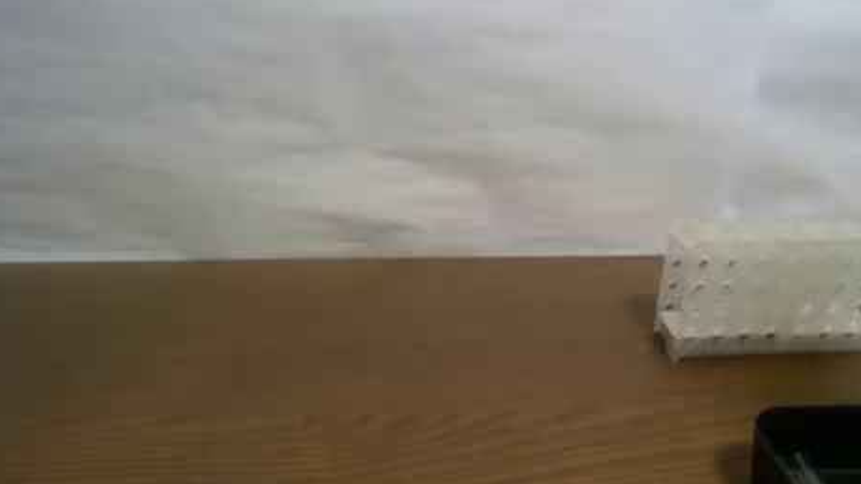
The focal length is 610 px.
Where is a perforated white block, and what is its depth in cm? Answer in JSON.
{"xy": [773, 290], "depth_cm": 45.3}
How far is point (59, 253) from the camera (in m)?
0.61
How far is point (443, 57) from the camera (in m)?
0.54
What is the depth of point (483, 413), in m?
0.41
